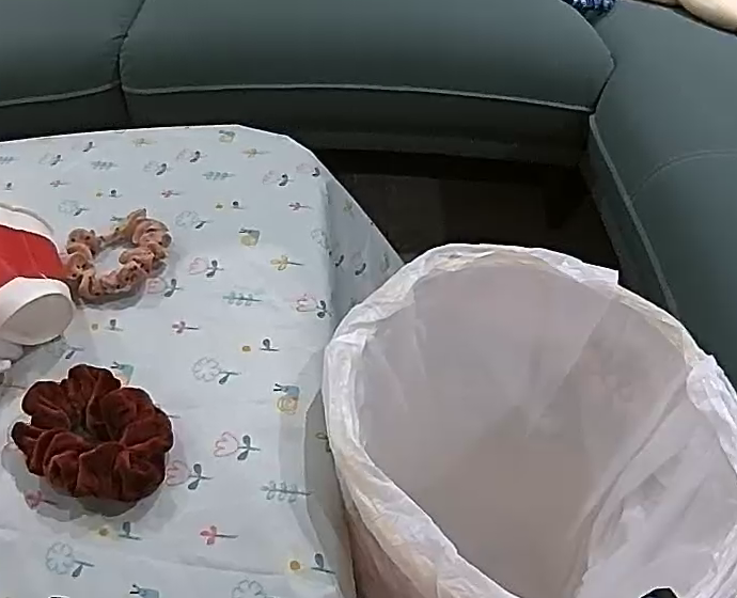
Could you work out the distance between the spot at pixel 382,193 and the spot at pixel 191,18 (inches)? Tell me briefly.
About 19.5 inches, straight-line.
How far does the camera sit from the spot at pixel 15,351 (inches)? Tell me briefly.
Estimated at 14.1 inches.
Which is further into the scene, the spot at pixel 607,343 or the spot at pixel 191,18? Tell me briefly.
The more distant is the spot at pixel 191,18.
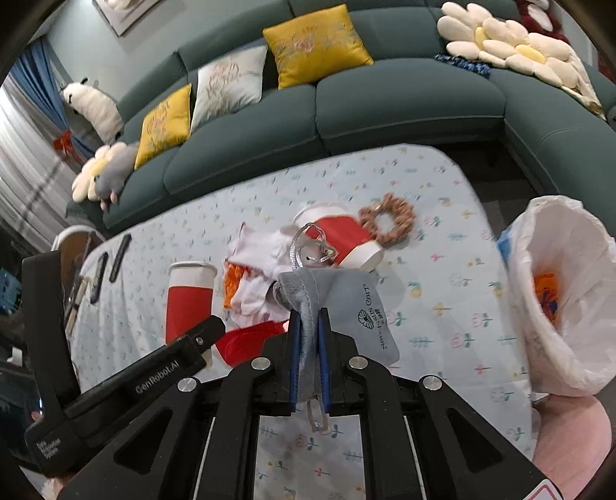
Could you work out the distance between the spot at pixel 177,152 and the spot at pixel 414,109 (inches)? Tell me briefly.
About 40.2 inches, straight-line.
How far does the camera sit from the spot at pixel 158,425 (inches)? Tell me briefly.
Estimated at 1.8 inches.
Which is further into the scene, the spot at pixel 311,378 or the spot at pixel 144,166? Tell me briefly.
The more distant is the spot at pixel 144,166.
